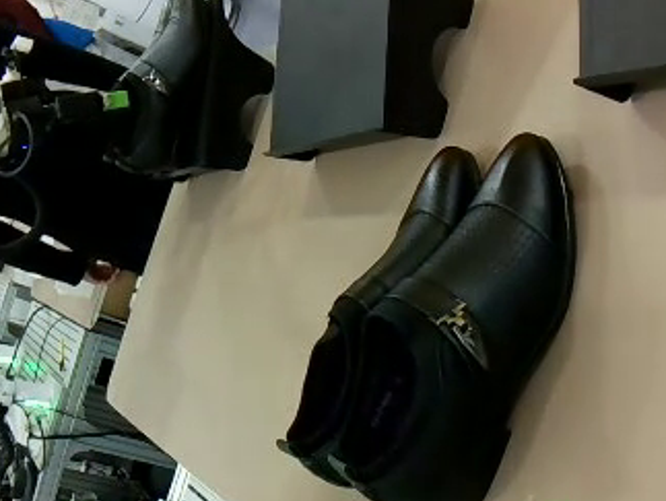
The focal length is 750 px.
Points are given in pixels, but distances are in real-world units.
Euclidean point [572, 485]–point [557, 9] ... 0.38m
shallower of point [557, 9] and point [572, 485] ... point [572, 485]
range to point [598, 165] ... 0.49m
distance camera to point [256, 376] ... 0.78m
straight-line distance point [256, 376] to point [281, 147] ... 0.24m
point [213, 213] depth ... 1.05m
